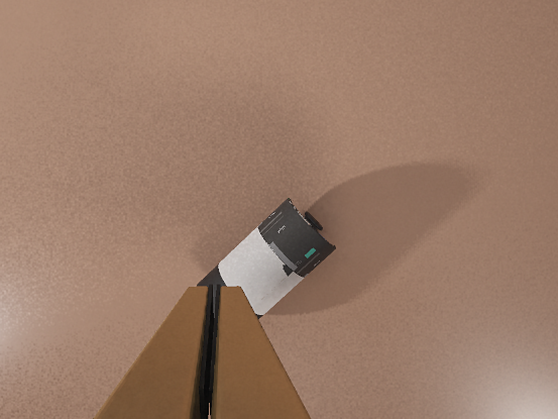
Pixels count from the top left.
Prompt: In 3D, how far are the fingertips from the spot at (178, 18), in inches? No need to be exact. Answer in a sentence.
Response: The spot at (178, 18) is located 5 inches from the end effector's fingertips.

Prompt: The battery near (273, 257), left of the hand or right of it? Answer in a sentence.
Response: To grasp the battery near (273, 257), the jaws have to slide right.

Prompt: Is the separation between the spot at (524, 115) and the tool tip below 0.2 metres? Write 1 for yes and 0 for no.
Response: 1

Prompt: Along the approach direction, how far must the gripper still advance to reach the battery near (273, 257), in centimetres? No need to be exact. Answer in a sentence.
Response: Projected onto the approach axis, the distance from the fingertips to the battery near (273, 257) comes to 4 centimetres.

